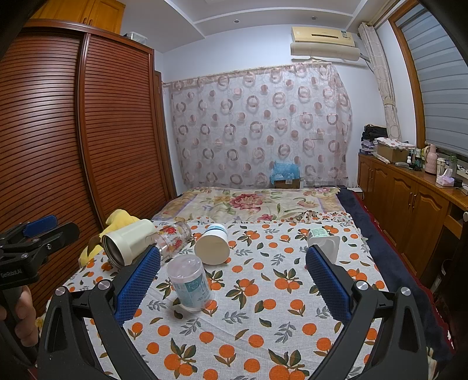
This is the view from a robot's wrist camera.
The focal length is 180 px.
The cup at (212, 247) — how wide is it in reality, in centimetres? 6.5 centimetres or so.
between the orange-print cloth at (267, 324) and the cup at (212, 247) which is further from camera The cup.
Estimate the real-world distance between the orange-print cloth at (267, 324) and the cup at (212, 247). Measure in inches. Around 7.2 inches.
